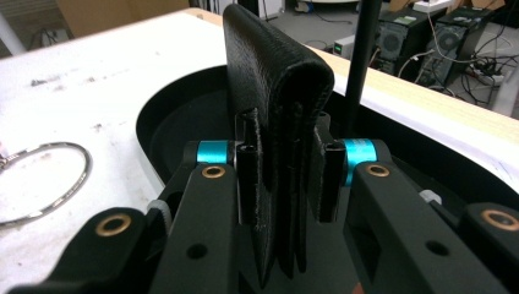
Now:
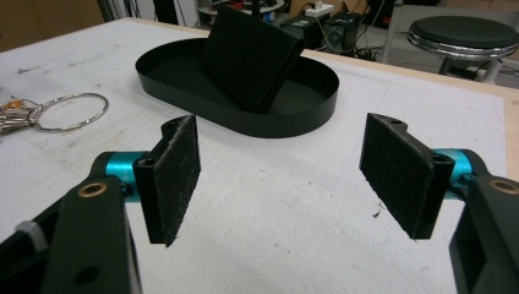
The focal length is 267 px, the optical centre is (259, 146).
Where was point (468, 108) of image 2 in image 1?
out of view
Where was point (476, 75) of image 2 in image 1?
out of view
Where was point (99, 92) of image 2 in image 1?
[90, 143]
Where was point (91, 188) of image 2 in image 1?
on the gripper
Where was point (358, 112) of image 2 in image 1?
out of view
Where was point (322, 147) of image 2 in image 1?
out of view
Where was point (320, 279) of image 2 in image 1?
out of view
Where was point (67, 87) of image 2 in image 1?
[62, 122]
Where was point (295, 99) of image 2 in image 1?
hidden
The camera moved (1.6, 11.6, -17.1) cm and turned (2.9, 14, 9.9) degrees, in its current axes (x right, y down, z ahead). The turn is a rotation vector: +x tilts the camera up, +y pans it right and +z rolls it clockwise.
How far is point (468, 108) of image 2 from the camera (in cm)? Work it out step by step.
Match in image 1: out of view, so can't triangulate
Estimated depth ~ 31.2 cm
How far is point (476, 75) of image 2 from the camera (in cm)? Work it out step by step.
Match in image 1: out of view, so can't triangulate
Estimated depth ~ 167.4 cm
